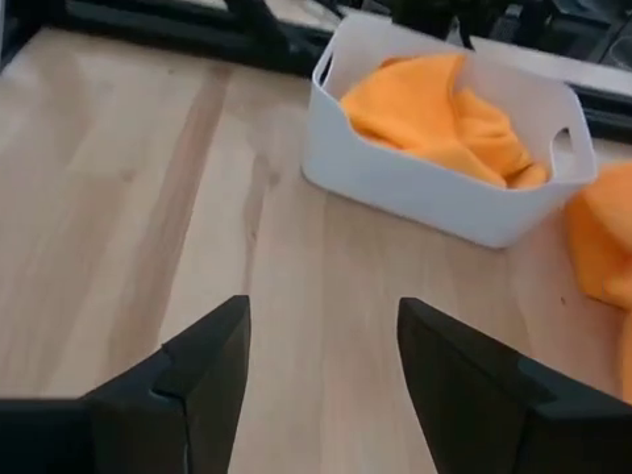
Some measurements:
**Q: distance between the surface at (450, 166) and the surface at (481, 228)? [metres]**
0.057 m

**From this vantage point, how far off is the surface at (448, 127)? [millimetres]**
328 mm

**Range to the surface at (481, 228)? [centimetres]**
32.2 cm

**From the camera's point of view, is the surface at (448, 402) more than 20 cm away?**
no

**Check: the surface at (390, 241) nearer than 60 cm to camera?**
yes

